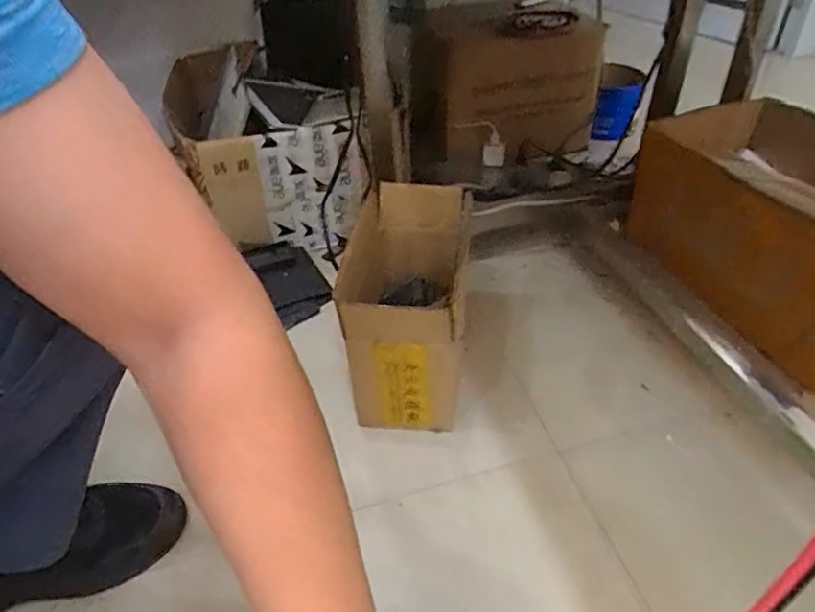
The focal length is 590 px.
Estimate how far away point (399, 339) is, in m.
0.643
